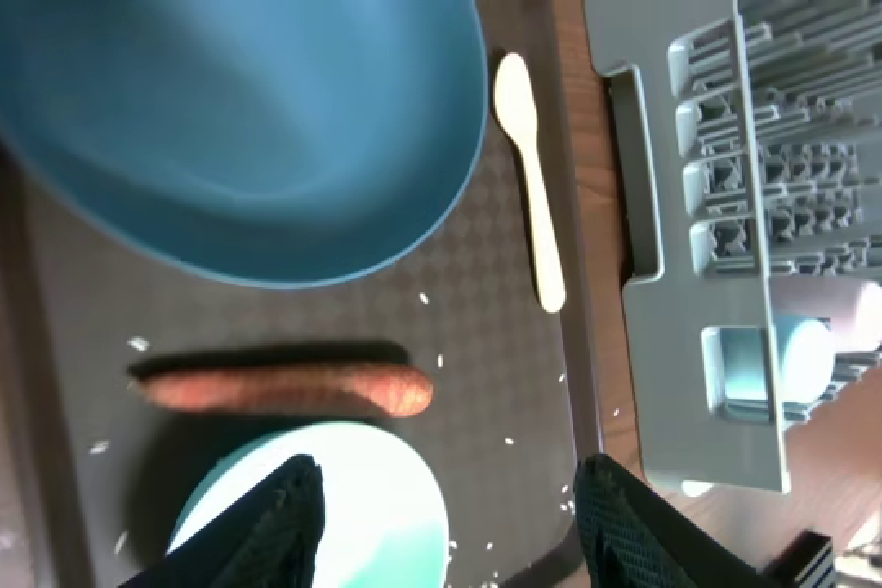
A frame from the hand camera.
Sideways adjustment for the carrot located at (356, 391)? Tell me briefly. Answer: About 0.041 m to the left.
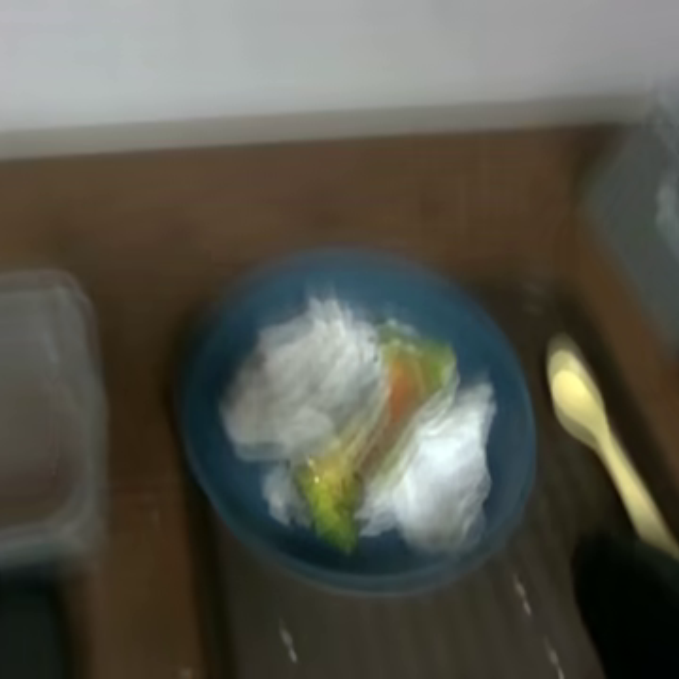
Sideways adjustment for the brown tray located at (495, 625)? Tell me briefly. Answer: About 0.118 m to the right.
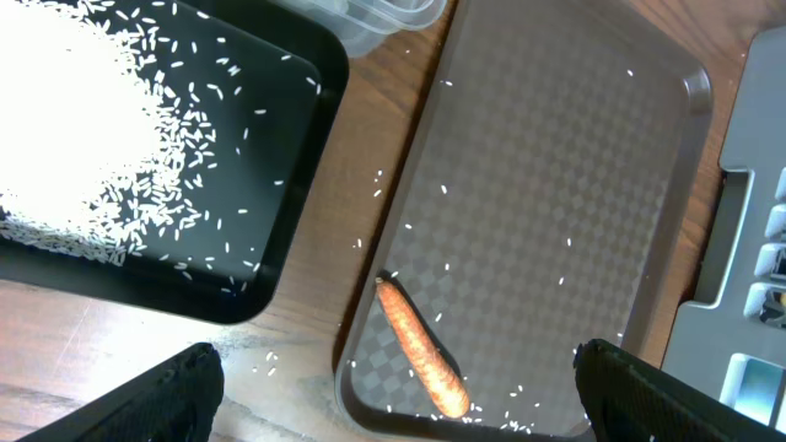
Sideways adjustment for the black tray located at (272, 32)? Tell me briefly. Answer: About 0.079 m to the left.
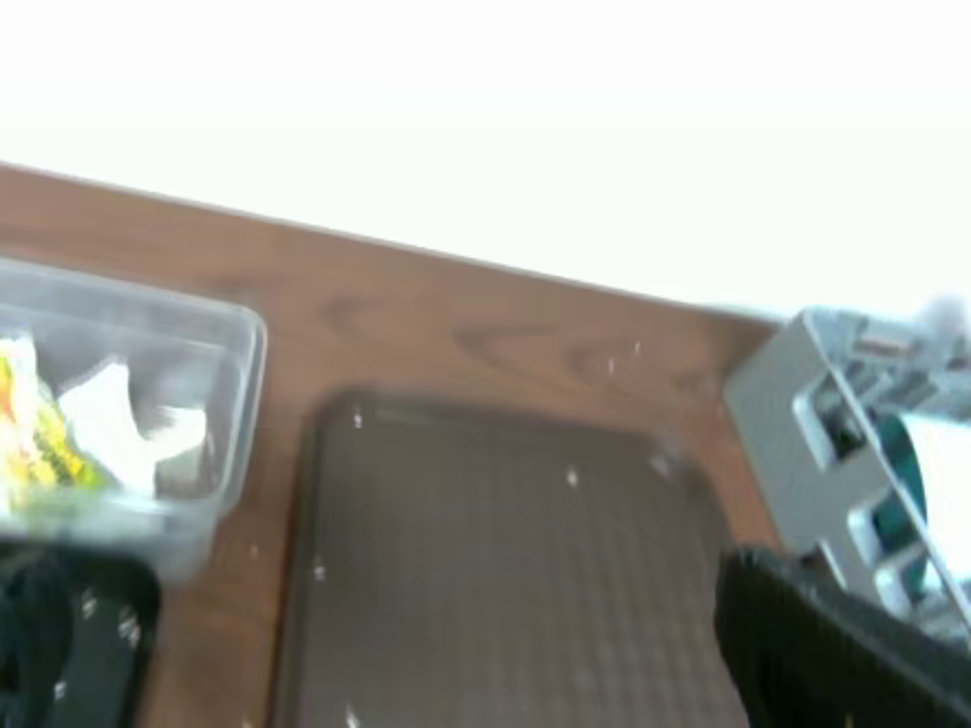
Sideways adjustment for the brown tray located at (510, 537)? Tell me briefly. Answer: About 0.079 m to the right.
